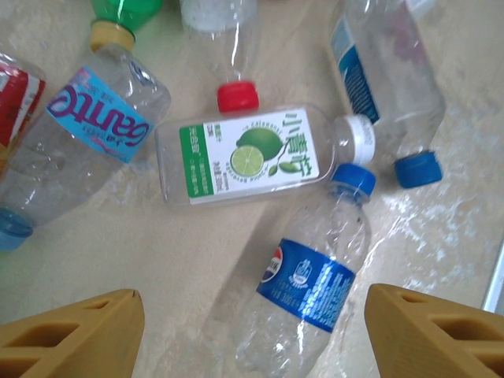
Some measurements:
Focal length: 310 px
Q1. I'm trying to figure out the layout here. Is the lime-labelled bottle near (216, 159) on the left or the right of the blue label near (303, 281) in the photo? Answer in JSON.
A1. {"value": "left"}

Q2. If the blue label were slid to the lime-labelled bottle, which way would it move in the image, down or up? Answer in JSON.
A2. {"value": "up"}

